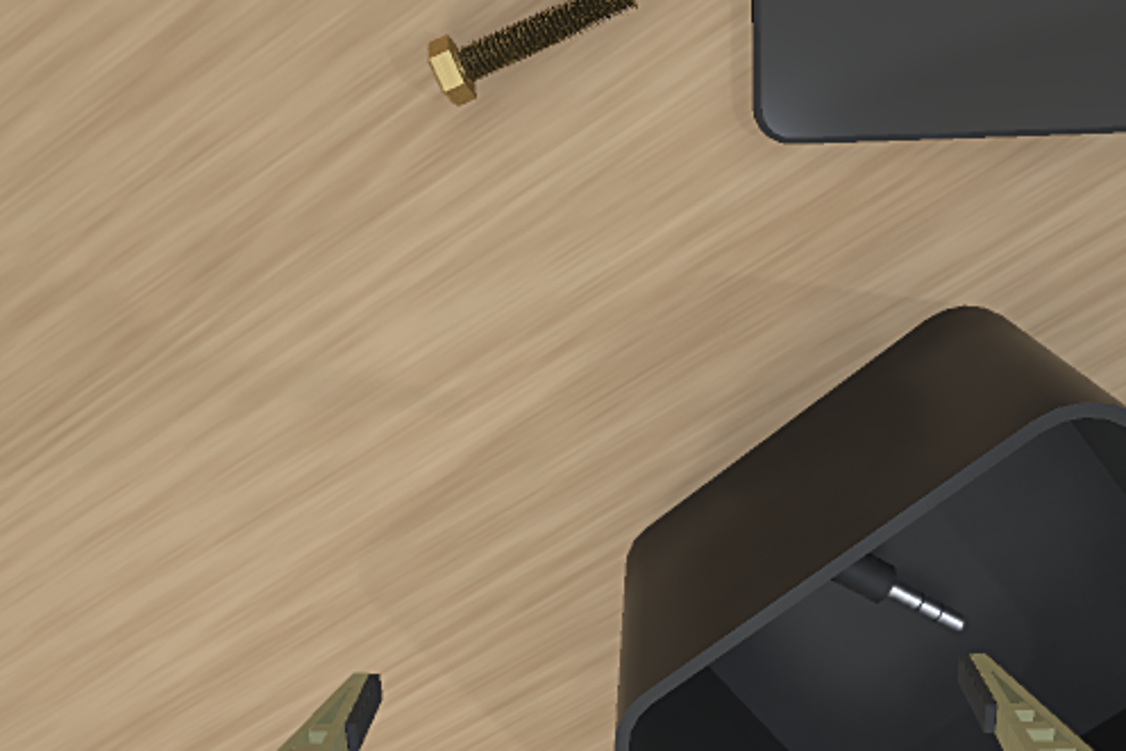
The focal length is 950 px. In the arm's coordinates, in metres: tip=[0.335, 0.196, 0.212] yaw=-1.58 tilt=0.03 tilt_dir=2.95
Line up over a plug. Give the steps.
Plug: pixel (884, 581)
Going straight down, the gripper lands at: (664, 431)
Gap right in the image ≈ 0.067 m
Gap up in the image ≈ -0.046 m
Image right, in the arm's axes = (cos(yaw), sin(yaw)) = (cos(-1.58), sin(-1.58)) = (-0.009, -1.000)
Image up, in the arm's axes = (-sin(yaw), cos(yaw)) = (1.000, -0.009)
Move = gap right × image right + gap up × image up = 0.067 × (-0.009, -1.000) + (-0.046) × (1.000, -0.009) = (-0.047, -0.067) m
Goal = tip + move = (0.335, 0.196) + (-0.047, -0.067) = (0.288, 0.129) m
Distance to move = √((-0.047)² + (-0.067)²) = 0.082 m
Lined up before moving (within 0.02 m)? 0.082 ≥ 0.02, so no
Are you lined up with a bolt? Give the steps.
Bolt: pixel (521, 39)
Going straight down, the gripper lands at: (664, 431)
Gap right in the image ≈ -0.035 m
Gap up in the image ≈ 0.117 m
Image right, in the arm's axes = (cos(yaw), sin(yaw)) = (cos(-1.58), sin(-1.58)) = (-0.009, -1.000)
Image up, in the arm's axes = (-sin(yaw), cos(yaw)) = (1.000, -0.009)
Move = gap right × image right + gap up × image up = -0.035 × (-0.009, -1.000) + 0.117 × (1.000, -0.009) = (0.117, 0.034) m
Goal = tip + move = (0.335, 0.196) + (0.117, 0.034) = (0.452, 0.230) m
Distance to move = √(0.117² + 0.034²) = 0.122 m
Lined up (within 0.02 m)? 0.122 ≥ 0.02, so no
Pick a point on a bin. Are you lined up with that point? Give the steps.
Bin: pixel (981, 554)
Going straight down, the gripper lands at: (664, 431)
Gap right in the image ≈ 0.102 m
Gap up in the image ≈ -0.045 m
Image right, in the arm's axes = (cos(yaw), sin(yaw)) = (cos(-1.58), sin(-1.58)) = (-0.009, -1.000)
Image up, in the arm's axes = (-sin(yaw), cos(yaw)) = (1.000, -0.009)
Move = gap right × image right + gap up × image up = 0.102 × (-0.009, -1.000) + (-0.045) × (1.000, -0.009) = (-0.046, -0.102) m
Goal = tip + move = (0.335, 0.196) + (-0.046, -0.102) = (0.289, 0.094) m
Distance to move = √((-0.046)² + (-0.102)²) = 0.112 m
Lined up (within 0.02 m)? 0.112 ≥ 0.02, so no
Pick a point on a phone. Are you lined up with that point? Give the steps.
Phone: pixel (1034, 46)
Going straight down, the gripper lands at: (664, 431)
Gap right in the image ≈ 0.103 m
Gap up in the image ≈ 0.112 m
Image right, in the arm's axes = (cos(yaw), sin(yaw)) = (cos(-1.58), sin(-1.58)) = (-0.009, -1.000)
Image up, in the arm's axes = (-sin(yaw), cos(yaw)) = (1.000, -0.009)
Move = gap right × image right + gap up × image up = 0.103 × (-0.009, -1.000) + 0.112 × (1.000, -0.009) = (0.111, -0.104) m
Goal = tip + move = (0.335, 0.196) + (0.111, -0.104) = (0.446, 0.092) m
Distance to move = √(0.111² + (-0.104)²) = 0.152 m
Lined up (within 0.02 m)? 0.152 ≥ 0.02, so no
